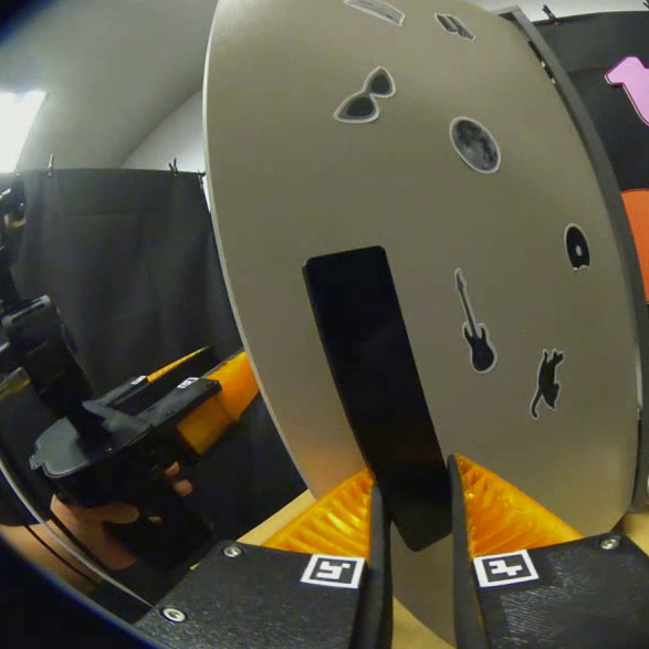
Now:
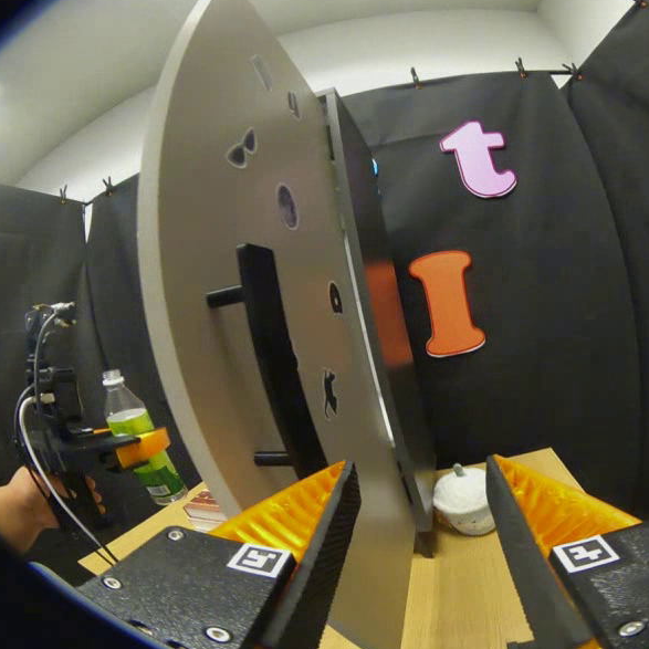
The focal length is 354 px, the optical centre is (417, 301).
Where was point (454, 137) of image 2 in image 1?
[618, 71]
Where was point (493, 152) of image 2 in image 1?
out of view
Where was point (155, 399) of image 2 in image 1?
hidden
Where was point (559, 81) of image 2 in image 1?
out of view
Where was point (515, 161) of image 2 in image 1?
out of view
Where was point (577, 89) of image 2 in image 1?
out of view
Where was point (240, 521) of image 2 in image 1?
on the gripper
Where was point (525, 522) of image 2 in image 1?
on the gripper
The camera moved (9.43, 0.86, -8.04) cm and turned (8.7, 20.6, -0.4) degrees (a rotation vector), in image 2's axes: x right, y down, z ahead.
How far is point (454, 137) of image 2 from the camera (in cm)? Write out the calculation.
In image 1: (618, 71)
Lens distortion: too large to triangulate
Depth by eye ≈ 77.0 cm
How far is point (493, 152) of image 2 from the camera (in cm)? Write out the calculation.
In image 1: out of view, so can't triangulate
Depth by eye ≈ 77.1 cm
